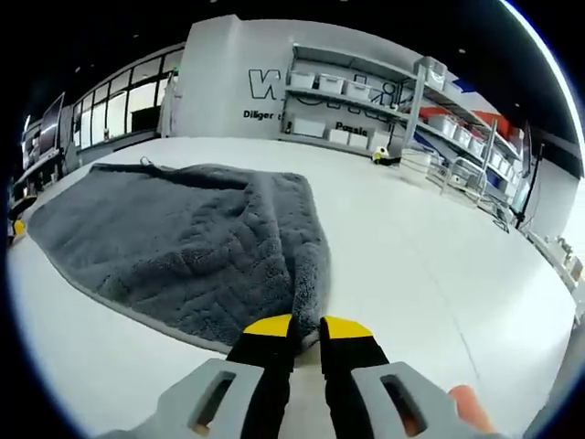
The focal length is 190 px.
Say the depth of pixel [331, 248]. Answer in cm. 20.2
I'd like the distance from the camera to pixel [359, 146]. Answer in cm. 217.9
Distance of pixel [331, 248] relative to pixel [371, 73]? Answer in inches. 112.0
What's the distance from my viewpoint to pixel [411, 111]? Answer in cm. 163.2
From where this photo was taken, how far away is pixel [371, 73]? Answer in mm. 1874
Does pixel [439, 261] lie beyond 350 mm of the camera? no
